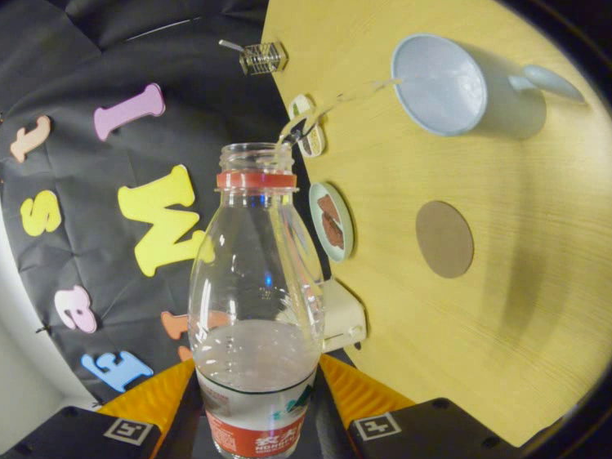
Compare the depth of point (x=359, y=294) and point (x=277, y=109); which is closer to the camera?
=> point (x=359, y=294)
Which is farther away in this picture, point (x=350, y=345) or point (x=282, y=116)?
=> point (x=282, y=116)
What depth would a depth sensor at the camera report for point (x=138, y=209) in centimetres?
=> 71.5 centimetres
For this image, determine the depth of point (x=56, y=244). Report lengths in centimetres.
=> 63.1 centimetres
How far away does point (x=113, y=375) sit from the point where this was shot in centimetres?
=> 68.2 centimetres
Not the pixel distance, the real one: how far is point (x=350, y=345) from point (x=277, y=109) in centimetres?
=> 88.8 centimetres
